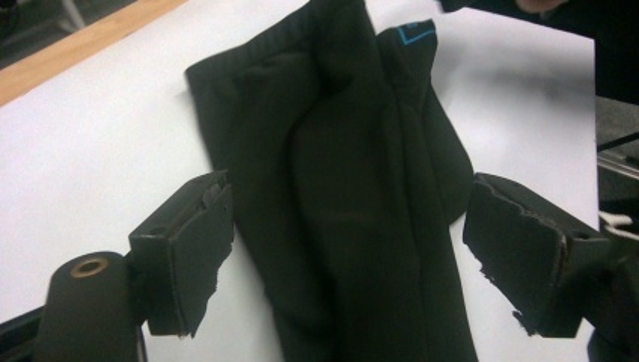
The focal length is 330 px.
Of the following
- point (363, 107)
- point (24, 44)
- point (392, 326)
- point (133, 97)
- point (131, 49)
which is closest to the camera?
point (392, 326)

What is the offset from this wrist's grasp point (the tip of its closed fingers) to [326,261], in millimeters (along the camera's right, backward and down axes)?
(-6, -79, 40)

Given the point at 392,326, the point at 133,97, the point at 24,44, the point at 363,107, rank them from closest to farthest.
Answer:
1. the point at 392,326
2. the point at 363,107
3. the point at 133,97
4. the point at 24,44

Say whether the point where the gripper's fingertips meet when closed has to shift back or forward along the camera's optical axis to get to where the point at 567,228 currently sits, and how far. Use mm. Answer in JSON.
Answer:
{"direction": "back", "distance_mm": 47}

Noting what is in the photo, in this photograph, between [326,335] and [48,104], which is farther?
[48,104]

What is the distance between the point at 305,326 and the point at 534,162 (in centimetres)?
23.1

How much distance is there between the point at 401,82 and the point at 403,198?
111 mm

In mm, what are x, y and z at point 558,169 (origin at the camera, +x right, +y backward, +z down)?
(198, -269, -10)

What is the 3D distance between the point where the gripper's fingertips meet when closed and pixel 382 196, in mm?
110

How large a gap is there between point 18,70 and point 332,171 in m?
0.395

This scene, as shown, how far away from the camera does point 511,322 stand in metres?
0.194

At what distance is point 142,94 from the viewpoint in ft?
1.034

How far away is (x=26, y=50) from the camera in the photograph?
1435mm

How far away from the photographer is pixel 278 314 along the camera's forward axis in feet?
0.614

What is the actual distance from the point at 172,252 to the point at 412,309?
0.504 ft

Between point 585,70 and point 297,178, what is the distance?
354mm

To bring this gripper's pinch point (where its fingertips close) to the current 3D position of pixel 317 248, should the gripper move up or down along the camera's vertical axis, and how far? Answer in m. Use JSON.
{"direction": "down", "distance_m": 0.033}

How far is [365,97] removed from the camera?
0.873 ft

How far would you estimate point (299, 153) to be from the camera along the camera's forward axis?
0.248 metres

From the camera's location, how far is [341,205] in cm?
21.3

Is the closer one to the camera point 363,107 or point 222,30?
point 363,107

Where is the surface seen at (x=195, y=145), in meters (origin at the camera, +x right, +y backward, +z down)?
(-0.104, -0.273, -0.030)

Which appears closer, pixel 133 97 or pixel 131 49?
pixel 133 97

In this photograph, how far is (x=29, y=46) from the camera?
1.456 metres

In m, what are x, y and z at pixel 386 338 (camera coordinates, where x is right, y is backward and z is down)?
(0.035, -0.171, 0.082)

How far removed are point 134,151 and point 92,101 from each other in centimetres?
8.9

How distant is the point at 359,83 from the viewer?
0.881 feet
